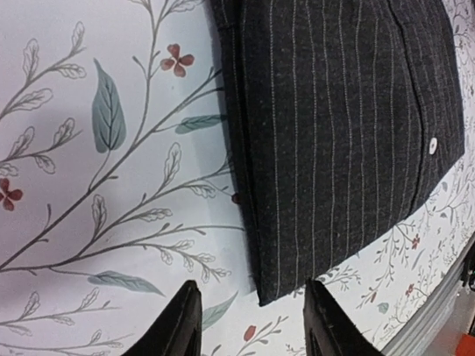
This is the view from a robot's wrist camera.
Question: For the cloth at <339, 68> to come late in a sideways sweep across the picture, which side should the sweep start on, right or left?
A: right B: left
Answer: B: left

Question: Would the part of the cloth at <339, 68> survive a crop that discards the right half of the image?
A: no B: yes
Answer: A: no

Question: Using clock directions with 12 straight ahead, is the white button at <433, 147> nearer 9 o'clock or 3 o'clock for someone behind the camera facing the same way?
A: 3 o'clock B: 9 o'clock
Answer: A: 3 o'clock

